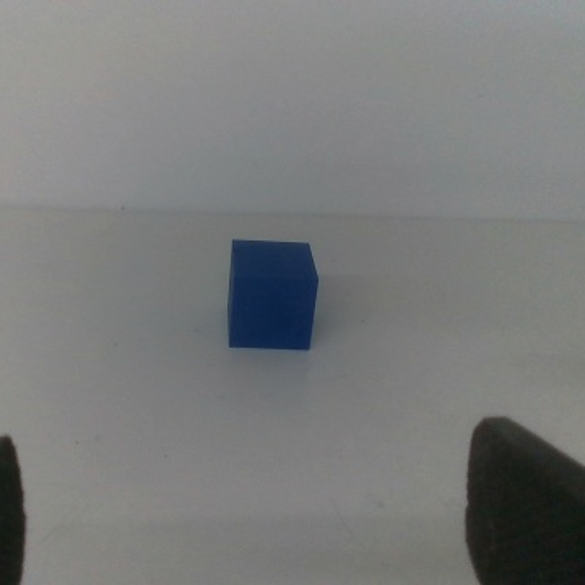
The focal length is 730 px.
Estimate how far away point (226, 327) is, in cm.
48.6
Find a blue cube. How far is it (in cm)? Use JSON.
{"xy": [272, 293], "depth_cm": 43.9}
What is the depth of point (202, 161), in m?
0.631
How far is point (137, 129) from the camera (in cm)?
61.5
